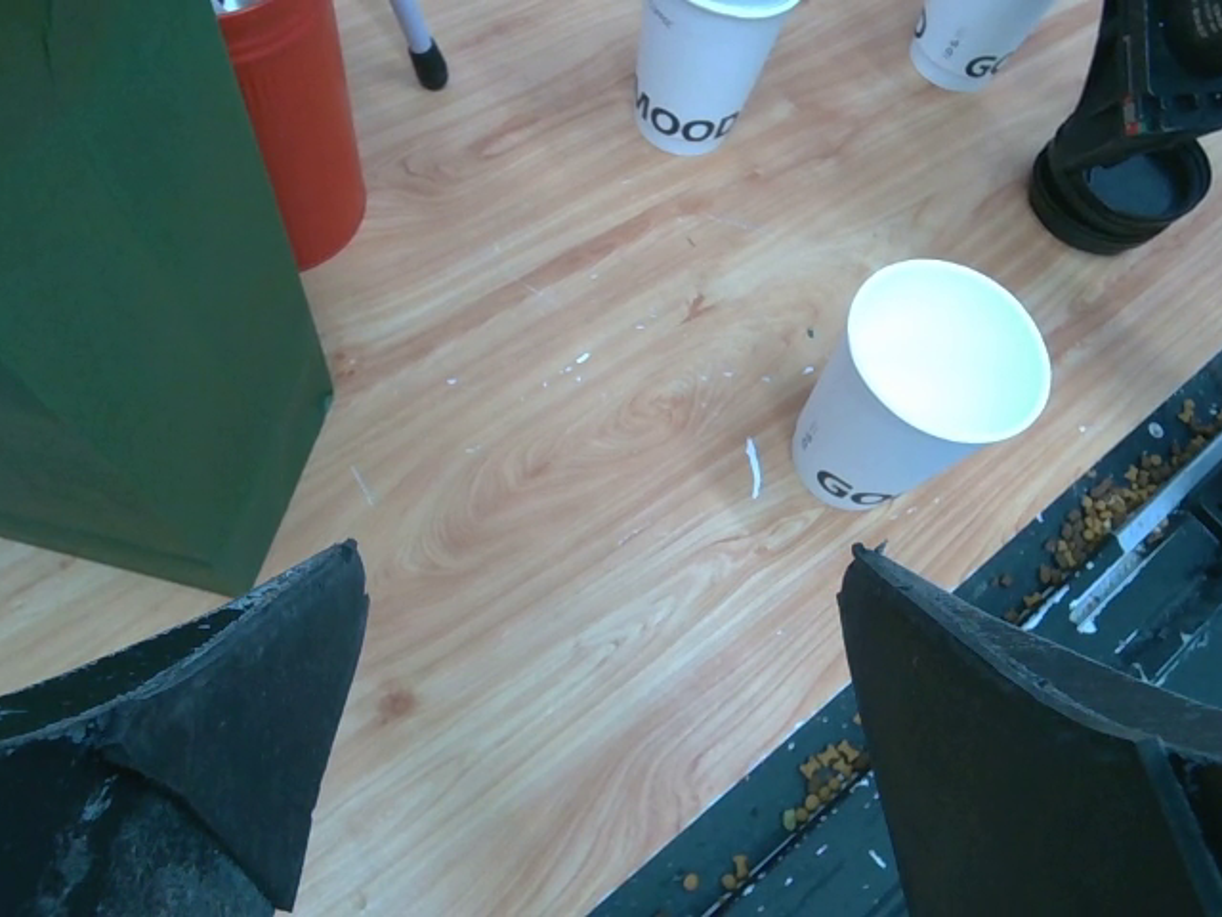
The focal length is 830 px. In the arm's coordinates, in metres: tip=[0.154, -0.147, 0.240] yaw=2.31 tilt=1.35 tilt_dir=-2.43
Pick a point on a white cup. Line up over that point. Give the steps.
White cup: pixel (928, 383)
Going straight down, the gripper lands at: (534, 742)
Offset right in the image: about 0.152 m
Offset up in the image: about 0.133 m
Image right, in the arm's axes = (cos(yaw), sin(yaw)) = (cos(2.31), sin(2.31)) = (-0.674, 0.739)
Image up, in the arm's axes = (-sin(yaw), cos(yaw)) = (-0.739, -0.674)
Move = offset right * image right + offset up * image up = 0.152 * (-0.674, 0.739) + 0.133 * (-0.739, -0.674) = (-0.201, 0.023) m
Goal = tip + move = (0.154, -0.147) + (-0.201, 0.023) = (-0.047, -0.124) m
Length of the move = sqrt((-0.201)^2 + 0.023^2) = 0.202 m
Already lined up (within 0.02 m)? 0.202 >= 0.02, so no
